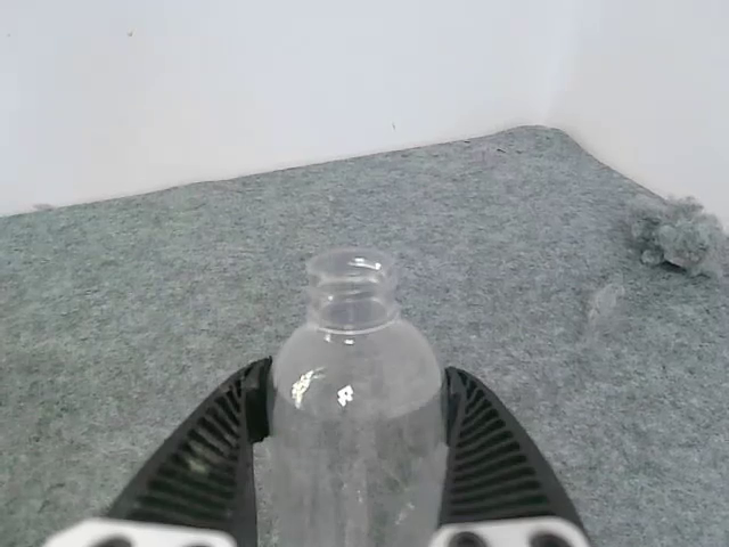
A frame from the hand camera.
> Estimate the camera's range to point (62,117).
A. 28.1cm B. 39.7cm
B.
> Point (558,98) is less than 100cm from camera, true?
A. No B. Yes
B.
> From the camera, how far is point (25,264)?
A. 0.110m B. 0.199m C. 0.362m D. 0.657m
C.
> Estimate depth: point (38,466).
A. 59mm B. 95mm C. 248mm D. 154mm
C.
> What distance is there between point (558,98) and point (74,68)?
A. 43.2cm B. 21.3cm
A.
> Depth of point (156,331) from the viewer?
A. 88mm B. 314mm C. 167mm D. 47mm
B.
